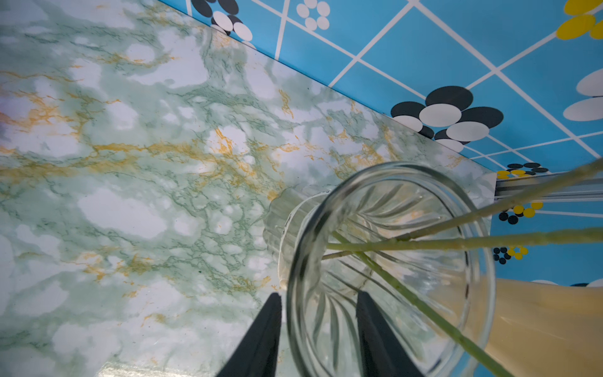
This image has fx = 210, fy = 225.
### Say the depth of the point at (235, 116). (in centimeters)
28.2 centimeters.

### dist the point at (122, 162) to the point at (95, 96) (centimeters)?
7.5 centimeters.

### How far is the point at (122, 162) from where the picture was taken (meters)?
0.238 meters.

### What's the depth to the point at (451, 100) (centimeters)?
28.8 centimeters.

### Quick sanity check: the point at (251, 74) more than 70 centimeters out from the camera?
No.

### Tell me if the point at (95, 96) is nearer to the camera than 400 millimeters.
Yes.

